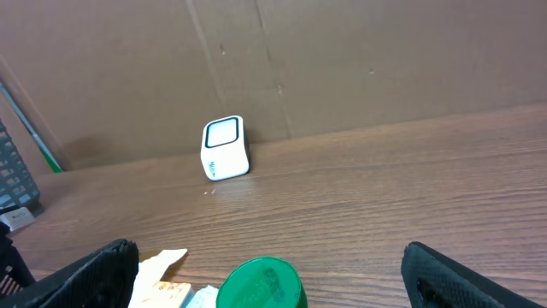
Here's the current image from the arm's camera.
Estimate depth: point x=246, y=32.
56.7cm, roughly.
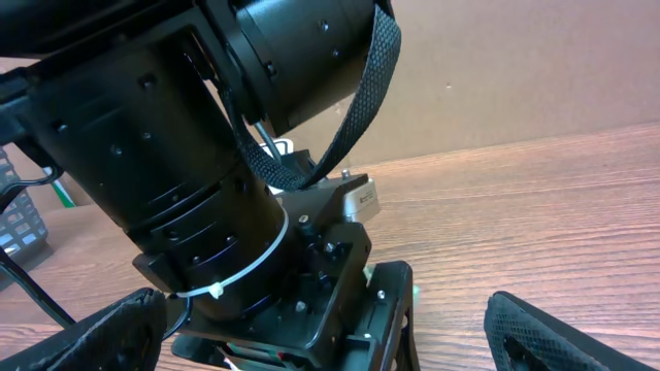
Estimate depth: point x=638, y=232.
32.6cm, roughly.
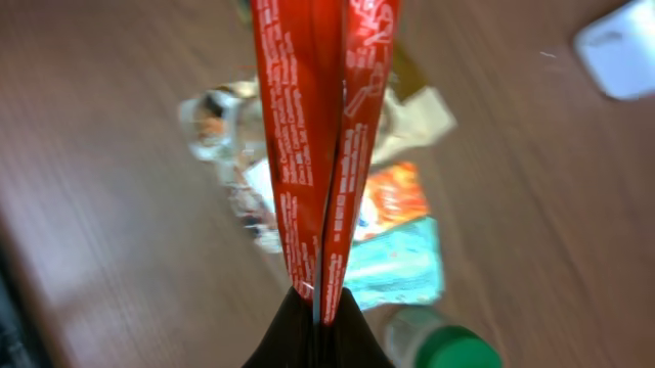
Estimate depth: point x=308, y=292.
8.0cm, roughly.
